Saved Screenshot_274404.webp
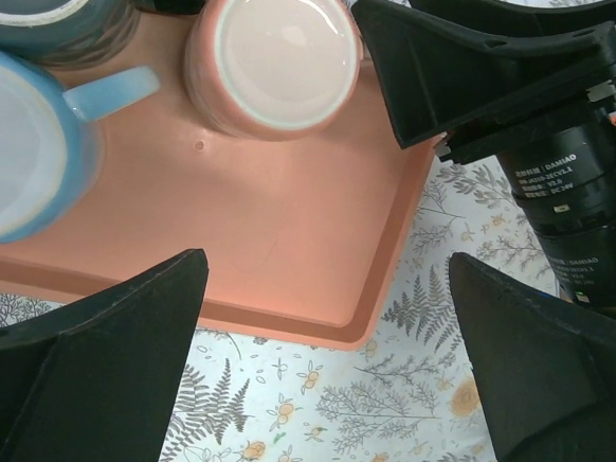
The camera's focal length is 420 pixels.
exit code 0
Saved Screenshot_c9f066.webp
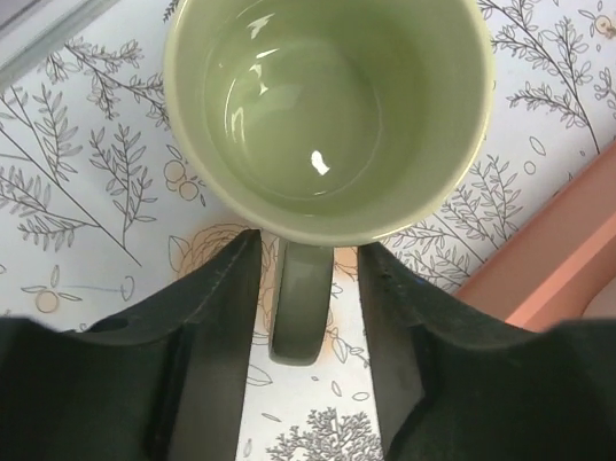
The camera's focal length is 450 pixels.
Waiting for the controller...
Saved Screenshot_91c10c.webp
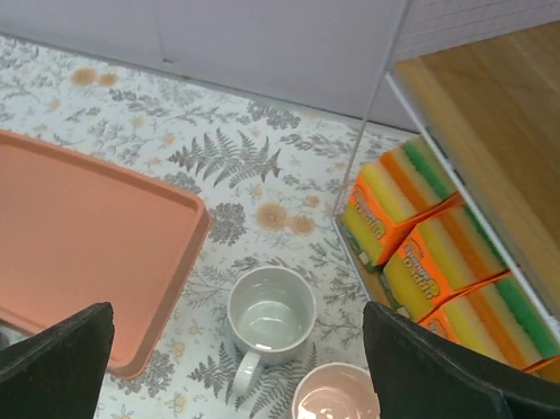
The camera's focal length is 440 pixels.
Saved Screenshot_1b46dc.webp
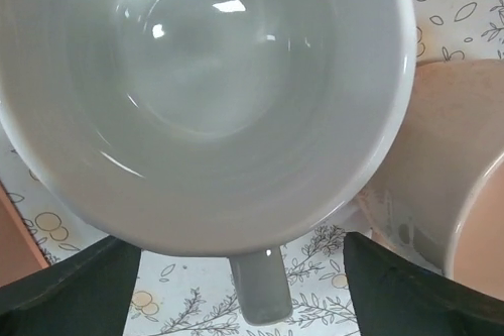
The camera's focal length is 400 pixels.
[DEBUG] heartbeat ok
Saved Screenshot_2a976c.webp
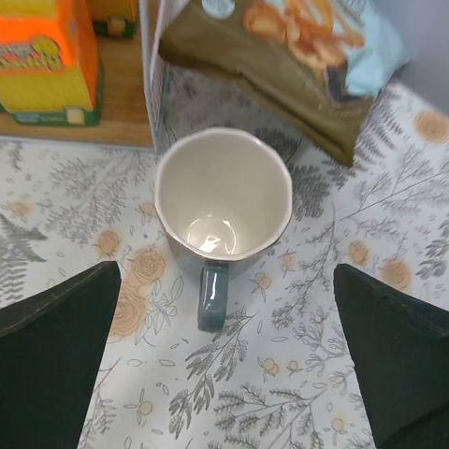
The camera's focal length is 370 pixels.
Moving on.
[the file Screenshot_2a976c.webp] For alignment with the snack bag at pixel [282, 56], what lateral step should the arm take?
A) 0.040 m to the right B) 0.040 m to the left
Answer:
A) 0.040 m to the right
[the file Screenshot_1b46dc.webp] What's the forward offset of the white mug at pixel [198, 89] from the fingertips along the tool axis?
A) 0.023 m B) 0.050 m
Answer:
B) 0.050 m
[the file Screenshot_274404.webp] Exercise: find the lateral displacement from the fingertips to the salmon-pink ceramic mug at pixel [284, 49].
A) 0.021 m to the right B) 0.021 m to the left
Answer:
B) 0.021 m to the left
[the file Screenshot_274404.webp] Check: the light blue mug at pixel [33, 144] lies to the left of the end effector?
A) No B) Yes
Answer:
B) Yes
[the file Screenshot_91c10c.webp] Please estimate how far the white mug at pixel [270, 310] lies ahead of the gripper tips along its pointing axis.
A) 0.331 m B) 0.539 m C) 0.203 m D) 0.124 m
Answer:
C) 0.203 m
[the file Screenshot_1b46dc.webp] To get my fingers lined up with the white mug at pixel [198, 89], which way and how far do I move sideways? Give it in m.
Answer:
0.017 m to the left
